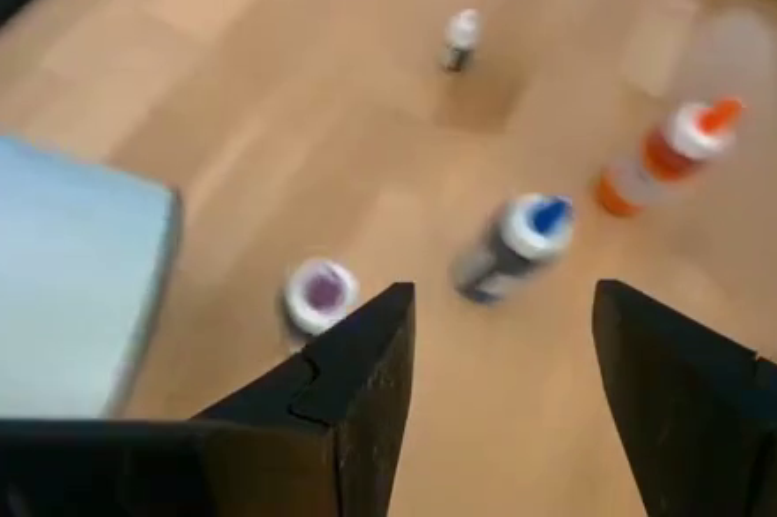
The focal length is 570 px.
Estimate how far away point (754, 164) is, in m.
0.434
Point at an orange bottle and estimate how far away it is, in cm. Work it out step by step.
Pixel: (687, 140)
Edge pixels: (653, 129), (687, 176)
Apparent size = sqrt((687 - 653)^2 + (176 - 129)^2) = 58 px
Real size ≈ 3.3 cm
Distance from the camera = focal length * real size / apparent size = 570 * 3.3 / 58 = 32.4 cm
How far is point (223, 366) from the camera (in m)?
0.293
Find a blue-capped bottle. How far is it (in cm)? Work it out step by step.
Pixel: (527, 237)
Edge pixels: (490, 223), (537, 269)
Apparent size = sqrt((537 - 490)^2 + (269 - 223)^2) = 66 px
Real size ≈ 3.1 cm
Distance from the camera = focal length * real size / apparent size = 570 * 3.1 / 66 = 26.8 cm
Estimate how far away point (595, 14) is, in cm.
45.8
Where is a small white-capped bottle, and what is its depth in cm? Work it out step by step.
Pixel: (463, 23)
Edge pixels: (457, 72), (465, 10)
Apparent size = sqrt((465 - 457)^2 + (72 - 10)^2) = 63 px
Real size ≈ 4.3 cm
Distance from the camera = focal length * real size / apparent size = 570 * 4.3 / 63 = 38.9 cm
